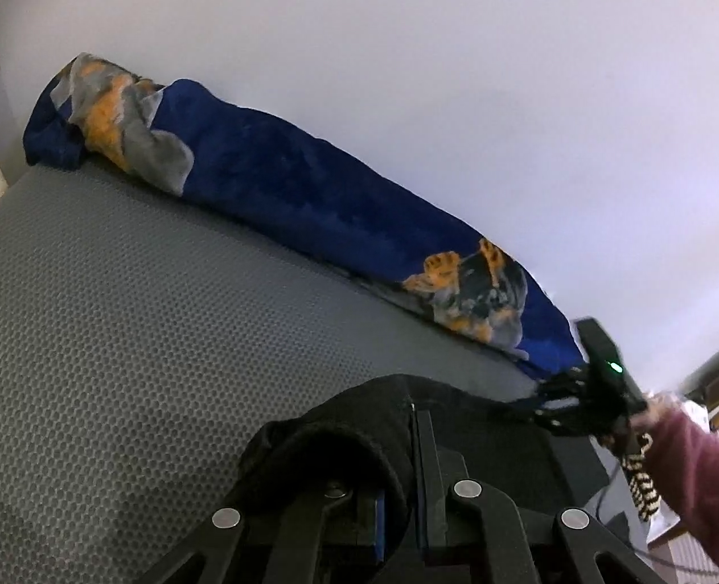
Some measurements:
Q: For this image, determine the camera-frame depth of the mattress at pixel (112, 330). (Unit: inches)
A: 7 inches
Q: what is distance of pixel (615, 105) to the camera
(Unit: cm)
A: 33 centimeters
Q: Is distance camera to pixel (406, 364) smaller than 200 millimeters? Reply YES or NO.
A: NO
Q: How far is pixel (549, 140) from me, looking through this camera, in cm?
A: 38 centimeters
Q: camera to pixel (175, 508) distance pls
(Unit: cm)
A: 15 centimeters
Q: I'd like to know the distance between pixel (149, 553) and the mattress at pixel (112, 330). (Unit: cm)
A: 14 centimeters
